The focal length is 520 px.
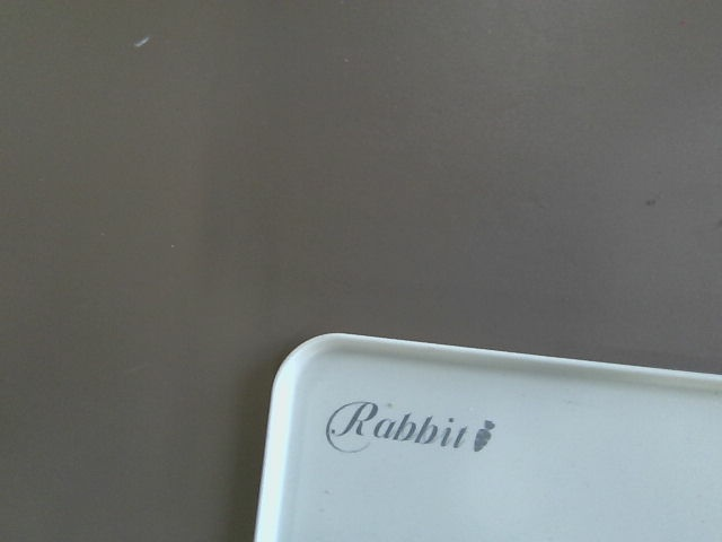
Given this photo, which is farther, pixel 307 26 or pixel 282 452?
pixel 307 26

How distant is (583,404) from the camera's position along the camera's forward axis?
0.27 metres

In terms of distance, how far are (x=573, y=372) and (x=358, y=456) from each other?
12.1 centimetres

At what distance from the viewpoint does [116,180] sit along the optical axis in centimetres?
30.9

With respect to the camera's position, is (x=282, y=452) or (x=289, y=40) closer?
(x=282, y=452)

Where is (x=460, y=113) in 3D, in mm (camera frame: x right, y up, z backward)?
(54, 86, -289)

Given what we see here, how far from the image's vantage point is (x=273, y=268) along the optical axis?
0.29 m

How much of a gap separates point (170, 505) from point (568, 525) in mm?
213

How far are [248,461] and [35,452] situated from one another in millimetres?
129

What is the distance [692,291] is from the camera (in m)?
0.27

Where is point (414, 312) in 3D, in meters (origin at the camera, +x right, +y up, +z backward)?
(0.028, -0.023, -0.283)

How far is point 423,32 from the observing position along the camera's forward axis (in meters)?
0.29

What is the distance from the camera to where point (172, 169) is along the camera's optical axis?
306 millimetres

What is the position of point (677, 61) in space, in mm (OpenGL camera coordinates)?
(168, 111, -277)

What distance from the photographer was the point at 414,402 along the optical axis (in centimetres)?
27.8

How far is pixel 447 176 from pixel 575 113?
0.250 ft

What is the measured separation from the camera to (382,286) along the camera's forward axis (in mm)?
286

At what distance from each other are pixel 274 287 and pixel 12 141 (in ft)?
0.62

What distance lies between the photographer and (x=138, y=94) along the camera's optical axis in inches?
12.29

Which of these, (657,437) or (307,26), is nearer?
(657,437)

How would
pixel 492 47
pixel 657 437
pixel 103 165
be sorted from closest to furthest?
pixel 657 437 < pixel 492 47 < pixel 103 165

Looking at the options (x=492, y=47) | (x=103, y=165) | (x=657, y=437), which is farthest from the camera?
(x=103, y=165)

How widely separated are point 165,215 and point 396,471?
19.4cm
